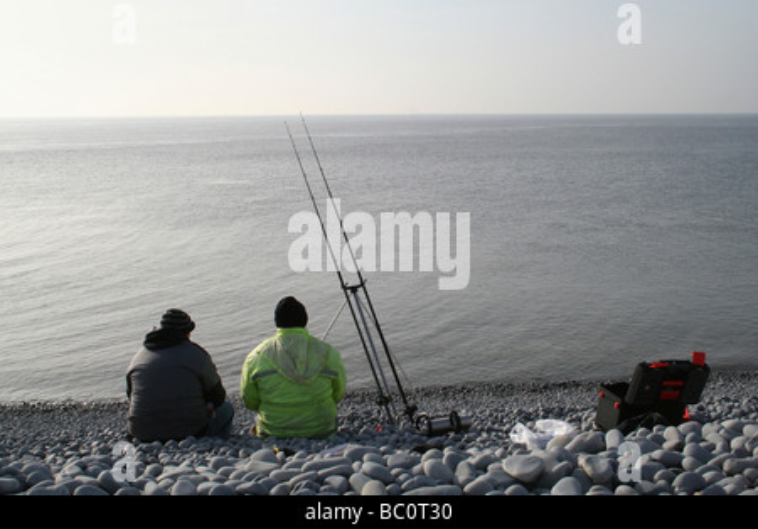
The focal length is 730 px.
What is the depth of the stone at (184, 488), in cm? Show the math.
Edge pixels: (170, 488), (196, 488)
Physical size ≈ 13.9 cm
Apparent size = 196 − 170 = 26 px
Distance = focal length × physical size ÷ apparent size = 730 × 13.9 ÷ 26 = 390.3 cm
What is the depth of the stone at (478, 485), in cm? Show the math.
Edge pixels: (464, 493), (492, 480)
Physical size ≈ 16.5 cm
Apparent size = √((492 − 464)² + (493 − 480)²) = 31 px
Distance = focal length × physical size ÷ apparent size = 730 × 16.5 ÷ 31 = 388.5 cm
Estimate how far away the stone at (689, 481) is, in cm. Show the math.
Edge pixels: (672, 483), (707, 484)
Physical size ≈ 18.8 cm
Apparent size = √((707 − 672)² + (484 − 483)²) = 35 px
Distance = focal length × physical size ÷ apparent size = 730 × 18.8 ÷ 35 = 392.1 cm
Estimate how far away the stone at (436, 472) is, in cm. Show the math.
Edge pixels: (423, 464), (454, 477)
Physical size ≈ 18.9 cm
Apparent size = √((454 − 423)² + (477 − 464)²) = 34 px
Distance = focal length × physical size ÷ apparent size = 730 × 18.9 ÷ 34 = 405.8 cm
